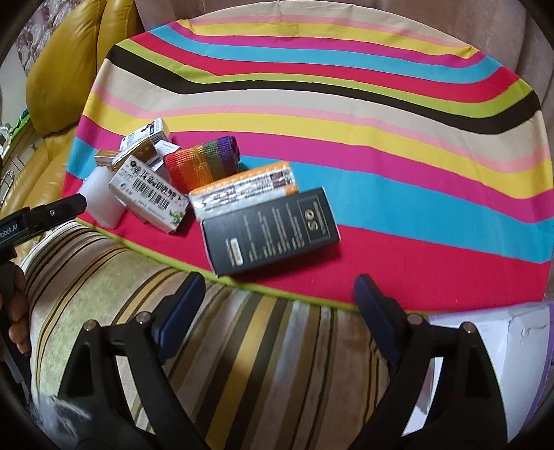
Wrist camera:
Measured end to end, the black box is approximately 82 mm.
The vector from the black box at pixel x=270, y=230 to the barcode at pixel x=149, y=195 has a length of 108 mm.
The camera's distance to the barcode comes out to 152 mm.
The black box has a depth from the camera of 129 mm.
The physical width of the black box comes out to 36 mm.
